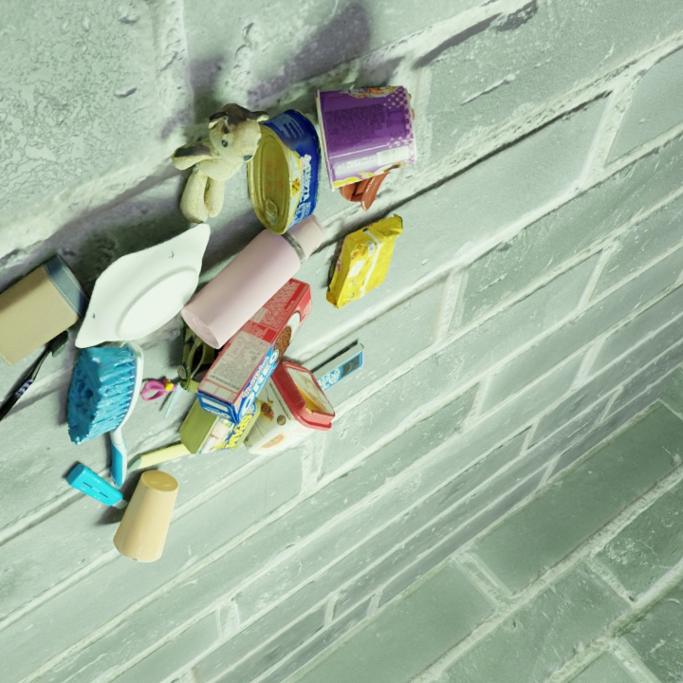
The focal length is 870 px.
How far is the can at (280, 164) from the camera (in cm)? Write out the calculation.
Edges: (288, 109), (278, 234)
True span ≈ 13.9 cm
Span in the image = √((288 − 278)² + (234 − 109)²) = 125 px
Depth = focal length × true span / span in the image = 870 × 13.9 / 125 = 96.7 cm
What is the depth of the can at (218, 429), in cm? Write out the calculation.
Edges: (180, 426), (252, 426)
True span ≈ 10.6 cm
Span in the image = 252 − 180 = 72 px
Depth = focal length × true span / span in the image = 870 × 10.6 / 72 = 128.1 cm
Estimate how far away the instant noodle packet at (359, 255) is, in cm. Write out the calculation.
Edges: (400, 217), (332, 305)
True span ≈ 15.8 cm
Span in the image = √((400 − 332)² + (305 − 217)²) = 111 px
Depth = focal length × true span / span in the image = 870 × 15.8 / 111 = 123.8 cm
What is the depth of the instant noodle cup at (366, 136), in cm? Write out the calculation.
Edges: (362, 88), (362, 180)
True span ≈ 10.0 cm
Span in the image = 180 − 88 = 92 px
Depth = focal length × true span / span in the image = 870 × 10.0 / 92 = 94.6 cm
